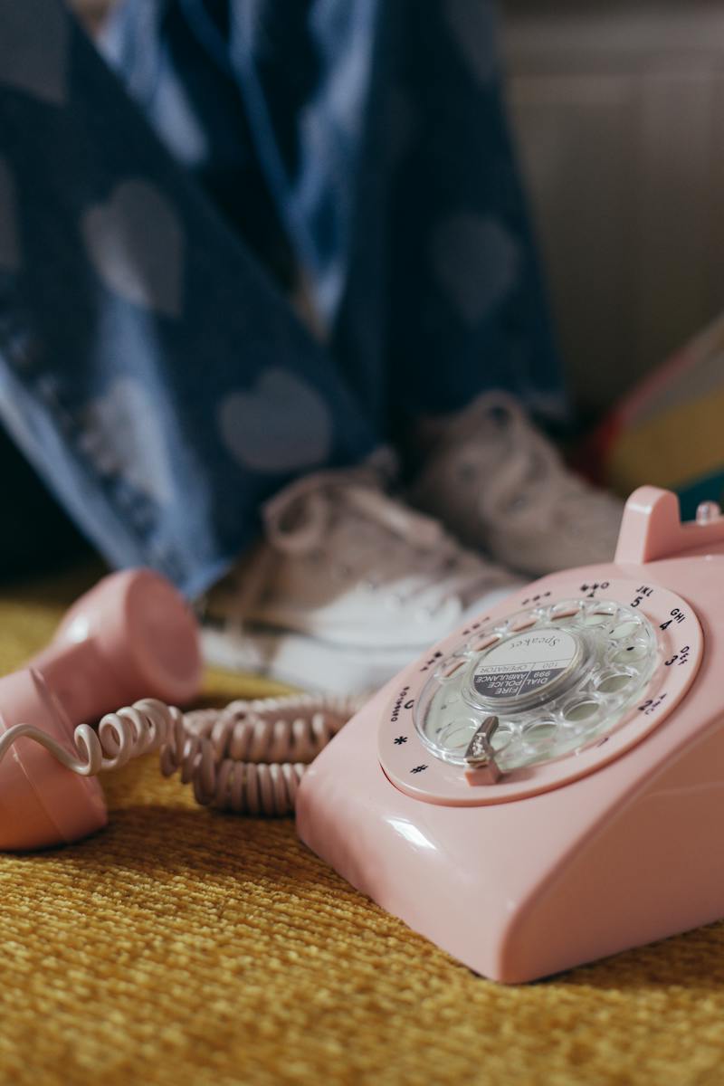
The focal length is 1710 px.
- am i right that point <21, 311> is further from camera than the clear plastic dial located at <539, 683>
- Yes.
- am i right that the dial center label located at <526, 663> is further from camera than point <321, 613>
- No.
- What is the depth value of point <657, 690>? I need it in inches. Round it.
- 22in.
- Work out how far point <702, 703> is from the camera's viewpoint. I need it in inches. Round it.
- The depth is 21in.
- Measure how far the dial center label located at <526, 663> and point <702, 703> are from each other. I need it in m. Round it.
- Best guess: 0.07m.
